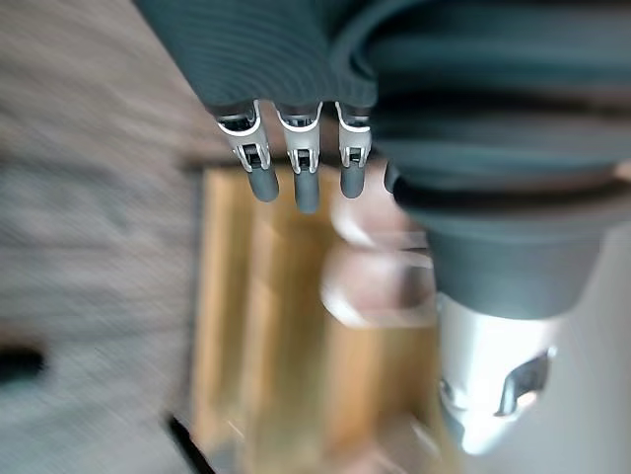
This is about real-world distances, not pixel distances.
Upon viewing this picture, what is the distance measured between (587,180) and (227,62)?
0.233 ft

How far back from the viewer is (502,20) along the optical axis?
0.04 m

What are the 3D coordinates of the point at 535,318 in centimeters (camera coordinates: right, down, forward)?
(4.5, 1.6, 6.3)

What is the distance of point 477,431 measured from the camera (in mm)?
86

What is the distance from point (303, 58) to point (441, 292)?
61 mm

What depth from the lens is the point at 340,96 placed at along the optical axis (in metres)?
0.06

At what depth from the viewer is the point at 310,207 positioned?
7.13 inches

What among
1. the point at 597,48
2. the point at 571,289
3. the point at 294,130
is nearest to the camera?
the point at 597,48

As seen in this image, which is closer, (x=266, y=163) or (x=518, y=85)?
(x=518, y=85)

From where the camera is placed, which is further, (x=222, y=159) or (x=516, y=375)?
(x=222, y=159)

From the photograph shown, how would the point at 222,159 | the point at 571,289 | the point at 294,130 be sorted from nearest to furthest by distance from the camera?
the point at 571,289 < the point at 294,130 < the point at 222,159

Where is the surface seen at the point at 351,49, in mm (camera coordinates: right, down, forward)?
(5, -33, 50)

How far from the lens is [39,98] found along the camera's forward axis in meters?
0.42

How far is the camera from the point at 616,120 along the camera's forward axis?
0.141 feet

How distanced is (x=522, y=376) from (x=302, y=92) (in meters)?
0.08

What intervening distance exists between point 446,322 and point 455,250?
22 millimetres

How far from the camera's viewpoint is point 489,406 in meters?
0.08

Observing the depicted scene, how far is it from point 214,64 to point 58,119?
21.76 inches

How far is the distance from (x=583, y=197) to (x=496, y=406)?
5.5 centimetres

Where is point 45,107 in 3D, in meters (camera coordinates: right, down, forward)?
(-0.405, -0.200, 0.430)

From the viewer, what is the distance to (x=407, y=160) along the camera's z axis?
58 mm

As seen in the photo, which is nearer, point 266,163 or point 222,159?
point 266,163

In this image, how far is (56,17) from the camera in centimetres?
42.5
